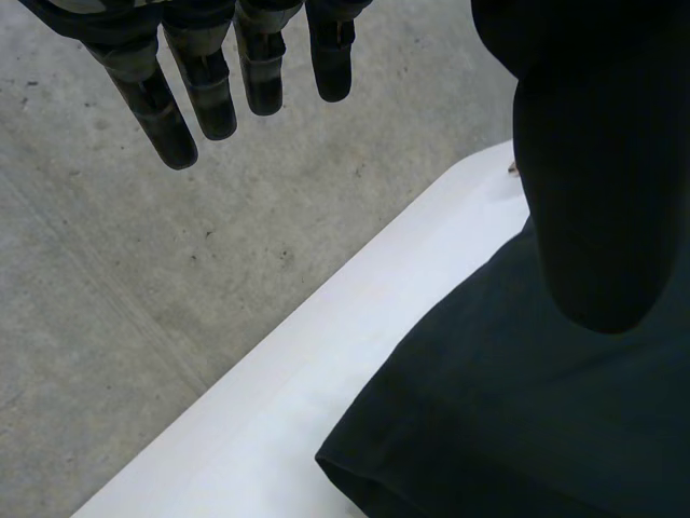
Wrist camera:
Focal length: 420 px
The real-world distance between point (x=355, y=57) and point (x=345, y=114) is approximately 0.112 meters.
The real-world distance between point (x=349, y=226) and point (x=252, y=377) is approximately 0.309 meters.
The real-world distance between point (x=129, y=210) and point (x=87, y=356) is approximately 0.183 meters.
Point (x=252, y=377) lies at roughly 0.513 meters from the camera.
